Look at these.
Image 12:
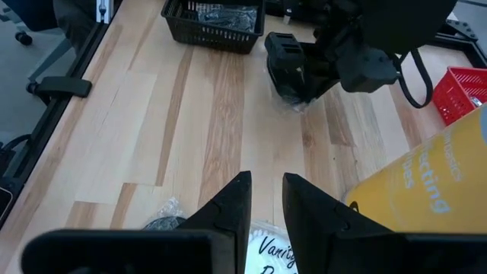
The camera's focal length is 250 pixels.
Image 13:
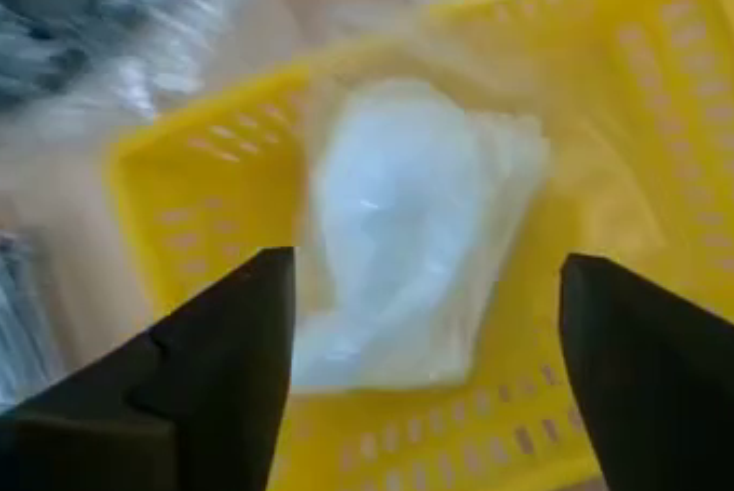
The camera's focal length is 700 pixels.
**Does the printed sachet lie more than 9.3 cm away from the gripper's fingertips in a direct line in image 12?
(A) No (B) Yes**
(B)

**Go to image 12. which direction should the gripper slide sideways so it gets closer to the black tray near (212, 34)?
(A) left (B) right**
(A)

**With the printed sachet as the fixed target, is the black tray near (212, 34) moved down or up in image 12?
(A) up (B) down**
(B)

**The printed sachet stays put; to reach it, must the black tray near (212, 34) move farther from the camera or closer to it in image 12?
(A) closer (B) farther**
(A)

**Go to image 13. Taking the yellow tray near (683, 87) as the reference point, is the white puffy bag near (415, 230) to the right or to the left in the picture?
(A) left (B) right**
(A)

